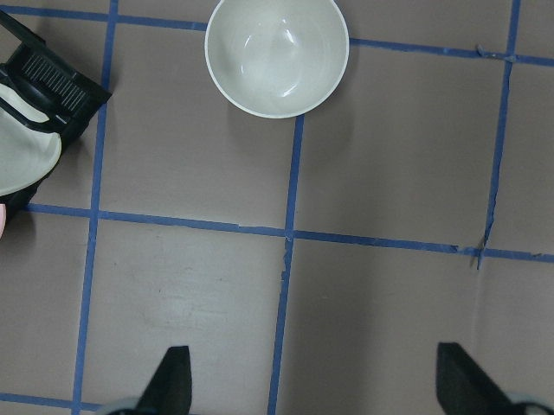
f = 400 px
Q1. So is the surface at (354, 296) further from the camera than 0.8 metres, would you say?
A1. no

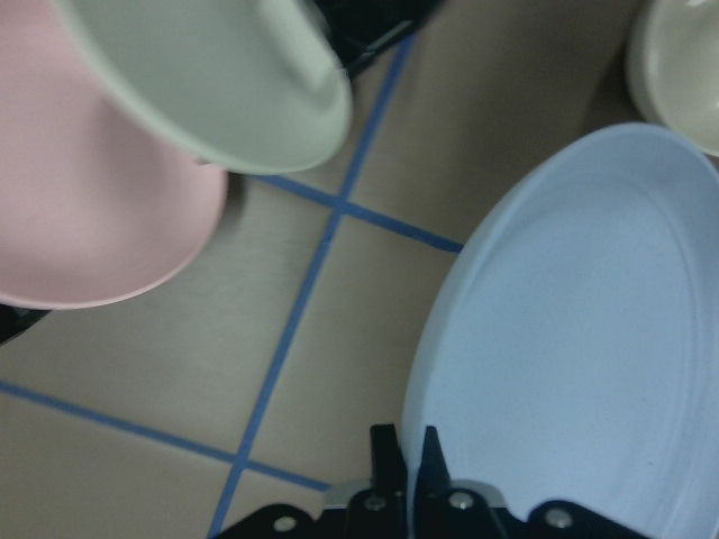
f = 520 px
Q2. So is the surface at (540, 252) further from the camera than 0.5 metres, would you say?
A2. no

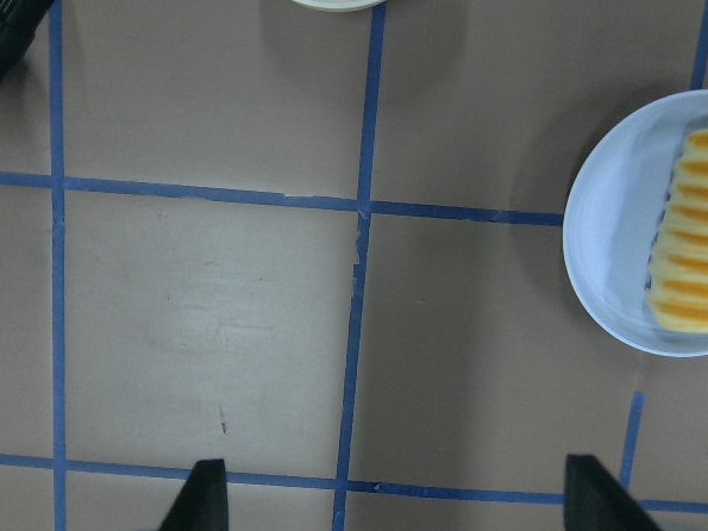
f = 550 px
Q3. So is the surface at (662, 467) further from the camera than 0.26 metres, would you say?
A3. yes

